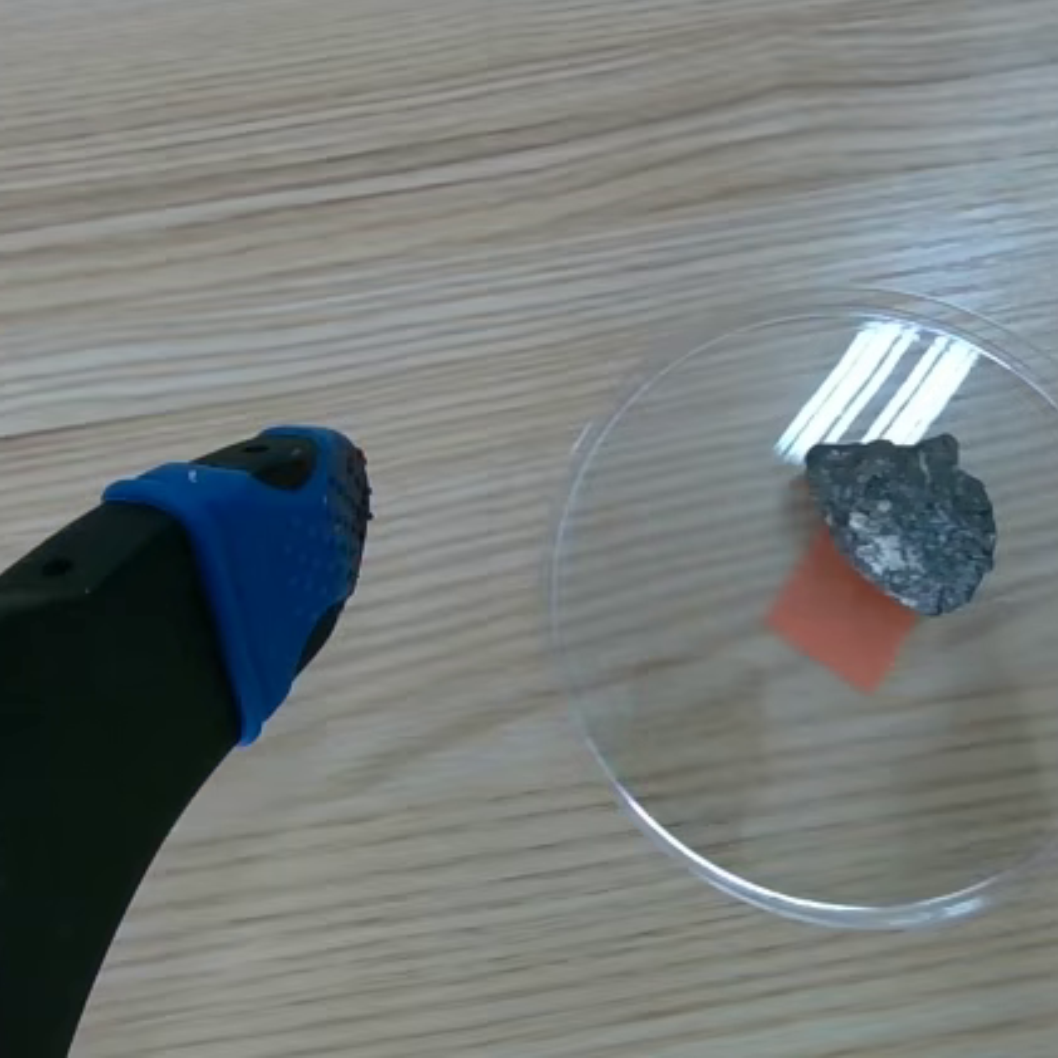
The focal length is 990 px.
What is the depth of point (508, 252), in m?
0.173
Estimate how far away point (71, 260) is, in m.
0.173
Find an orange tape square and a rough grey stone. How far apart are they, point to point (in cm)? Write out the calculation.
Orange tape square: pixel (840, 627), depth ≈ 15.5 cm
Rough grey stone: pixel (903, 521), depth ≈ 14.0 cm
Offset in the image plane ≈ 1.8 cm
Depth offset = 15.5 - 14.0 = 1.5 cm
Distance = √(offset in the image plane² + depth offset²) = √(1.8² + 1.5²) = 2.3 cm
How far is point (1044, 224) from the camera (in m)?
0.174
